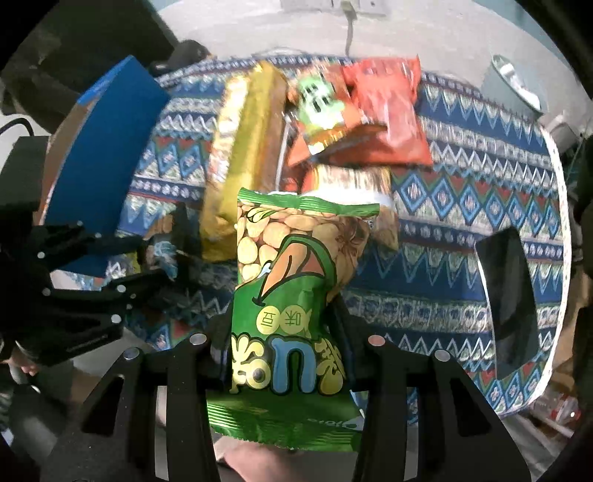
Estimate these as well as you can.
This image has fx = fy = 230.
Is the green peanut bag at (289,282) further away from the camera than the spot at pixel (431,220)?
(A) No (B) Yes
A
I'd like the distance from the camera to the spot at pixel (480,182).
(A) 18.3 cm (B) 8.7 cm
A
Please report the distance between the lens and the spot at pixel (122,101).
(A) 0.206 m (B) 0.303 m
A
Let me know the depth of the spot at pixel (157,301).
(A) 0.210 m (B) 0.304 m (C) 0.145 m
A
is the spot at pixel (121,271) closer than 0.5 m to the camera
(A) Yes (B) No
A
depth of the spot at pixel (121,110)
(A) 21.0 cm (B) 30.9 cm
A
